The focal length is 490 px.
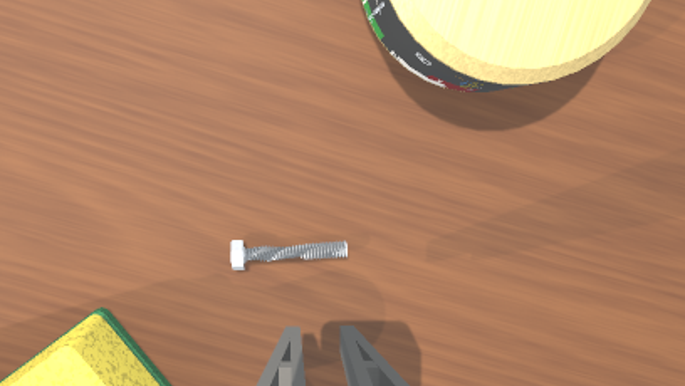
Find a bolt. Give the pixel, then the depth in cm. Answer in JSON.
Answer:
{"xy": [284, 252], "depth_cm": 16.9}

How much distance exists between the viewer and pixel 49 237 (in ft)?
0.525

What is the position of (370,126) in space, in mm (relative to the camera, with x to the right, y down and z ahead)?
(9, -23, 175)

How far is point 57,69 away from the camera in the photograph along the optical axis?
154mm

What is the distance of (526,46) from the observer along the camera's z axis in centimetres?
14.4

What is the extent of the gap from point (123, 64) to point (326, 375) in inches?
5.27

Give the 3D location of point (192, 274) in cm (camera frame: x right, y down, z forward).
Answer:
(-5.4, 3.0, 17.0)

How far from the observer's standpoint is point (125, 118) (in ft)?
0.525

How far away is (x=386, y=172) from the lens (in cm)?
17.8

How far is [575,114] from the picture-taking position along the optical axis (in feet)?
0.614

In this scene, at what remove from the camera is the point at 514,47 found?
14.4cm

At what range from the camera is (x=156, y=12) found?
0.158 m
